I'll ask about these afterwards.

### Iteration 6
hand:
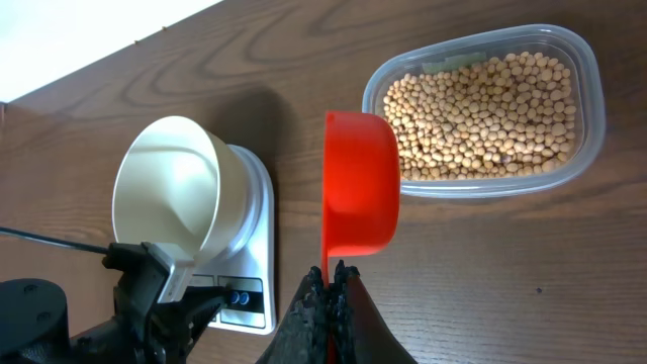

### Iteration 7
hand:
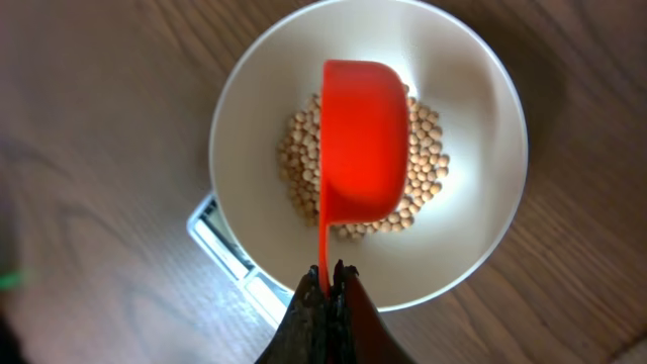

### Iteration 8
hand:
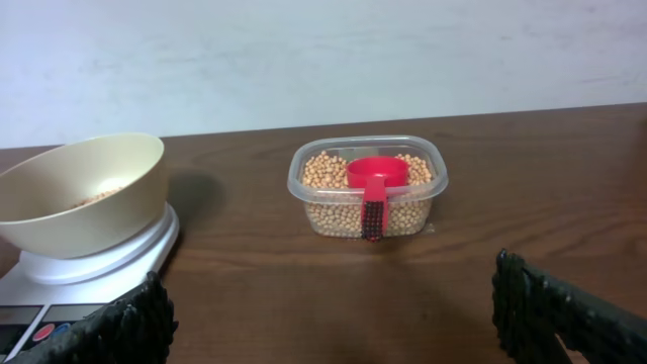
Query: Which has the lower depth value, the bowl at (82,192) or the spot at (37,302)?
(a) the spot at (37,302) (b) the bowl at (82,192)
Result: (a) the spot at (37,302)
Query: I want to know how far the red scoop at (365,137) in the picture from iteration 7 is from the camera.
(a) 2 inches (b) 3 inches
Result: (b) 3 inches
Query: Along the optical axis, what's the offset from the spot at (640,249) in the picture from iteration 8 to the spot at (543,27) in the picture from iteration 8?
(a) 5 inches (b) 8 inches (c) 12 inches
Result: (b) 8 inches
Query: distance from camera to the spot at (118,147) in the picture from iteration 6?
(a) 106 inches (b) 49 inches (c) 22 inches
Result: (c) 22 inches
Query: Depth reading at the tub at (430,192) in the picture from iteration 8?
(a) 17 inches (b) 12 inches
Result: (b) 12 inches
